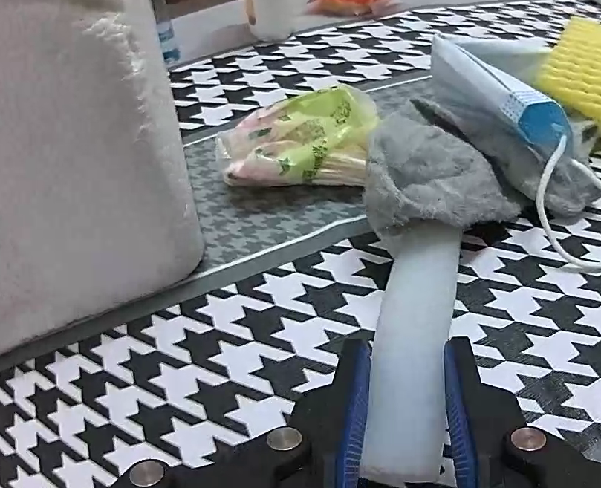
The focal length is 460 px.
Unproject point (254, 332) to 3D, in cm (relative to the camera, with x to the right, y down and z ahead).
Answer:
(-1.7, 3.2, 16.3)

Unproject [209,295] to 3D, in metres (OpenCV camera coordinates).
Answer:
(-0.037, 0.020, 0.178)

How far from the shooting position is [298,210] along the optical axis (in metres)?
0.204

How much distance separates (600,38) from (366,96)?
138mm

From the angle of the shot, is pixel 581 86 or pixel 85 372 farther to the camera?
pixel 581 86

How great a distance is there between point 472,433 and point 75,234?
139 mm

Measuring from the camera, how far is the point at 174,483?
2.80 inches

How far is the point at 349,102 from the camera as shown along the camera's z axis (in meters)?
0.194

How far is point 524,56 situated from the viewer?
0.210 m

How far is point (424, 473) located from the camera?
102mm

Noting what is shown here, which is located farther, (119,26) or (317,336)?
(317,336)

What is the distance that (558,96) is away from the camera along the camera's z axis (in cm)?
19.9

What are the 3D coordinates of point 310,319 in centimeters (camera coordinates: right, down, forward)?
(0.3, 2.7, 16.3)

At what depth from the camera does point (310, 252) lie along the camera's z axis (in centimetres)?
18.5

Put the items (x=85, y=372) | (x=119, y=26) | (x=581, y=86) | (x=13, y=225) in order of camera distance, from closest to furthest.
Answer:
1. (x=119, y=26)
2. (x=13, y=225)
3. (x=85, y=372)
4. (x=581, y=86)

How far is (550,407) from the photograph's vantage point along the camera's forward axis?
0.398 feet

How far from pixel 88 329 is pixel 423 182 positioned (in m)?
0.147

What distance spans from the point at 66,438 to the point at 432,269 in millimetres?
146

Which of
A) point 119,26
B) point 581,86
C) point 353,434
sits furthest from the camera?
point 581,86

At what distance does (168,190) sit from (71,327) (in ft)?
0.260

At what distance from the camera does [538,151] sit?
6.38 inches

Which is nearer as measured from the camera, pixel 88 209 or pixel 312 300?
pixel 88 209

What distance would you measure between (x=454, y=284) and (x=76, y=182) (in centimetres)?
12.9
